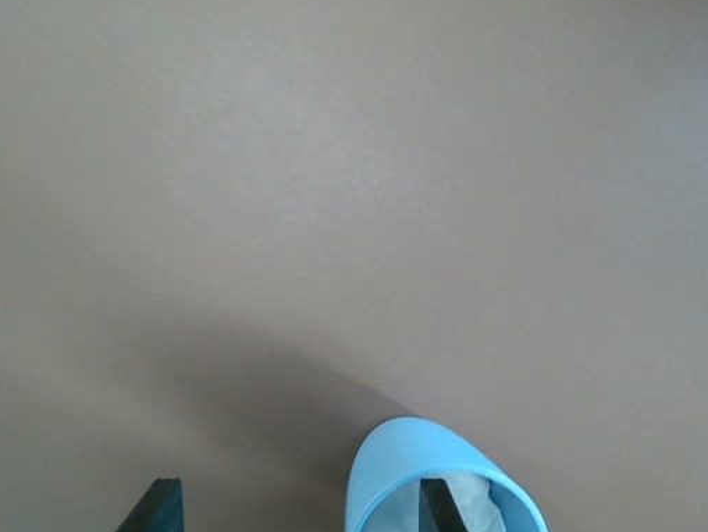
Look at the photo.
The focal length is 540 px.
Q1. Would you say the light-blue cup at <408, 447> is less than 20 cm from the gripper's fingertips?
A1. Yep

